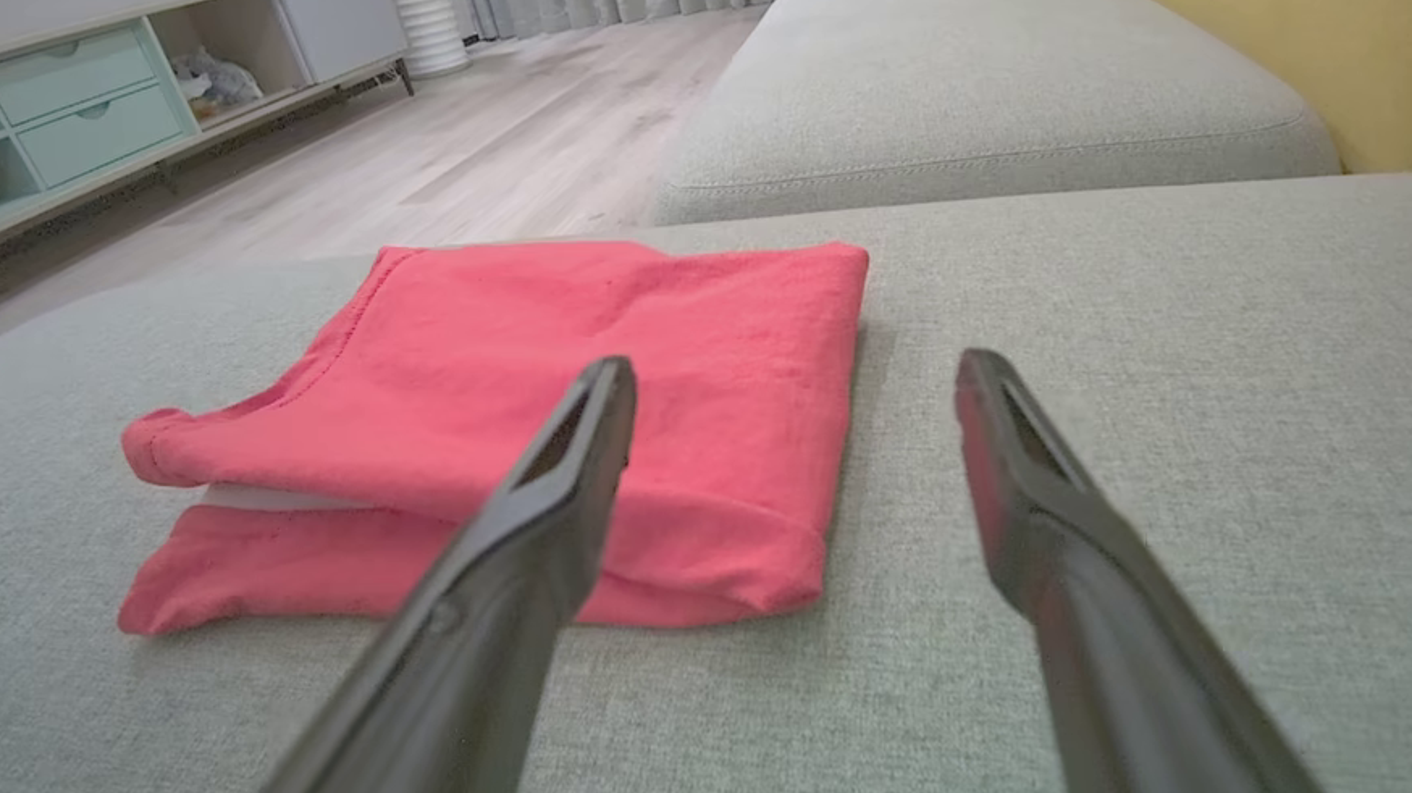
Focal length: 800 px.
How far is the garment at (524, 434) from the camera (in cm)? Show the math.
True span ~ 21.5 cm
Opposite edges: (122, 440), (845, 431)
Apparent span = sqrt((845 - 122)**2 + (440 - 431)**2) = 723 px
Depth = focal length * true span / apparent span = 800 * 21.5 / 723 = 23.8 cm
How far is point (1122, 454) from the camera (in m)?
0.23
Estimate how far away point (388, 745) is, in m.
0.06
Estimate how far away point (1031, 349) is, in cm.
27.9
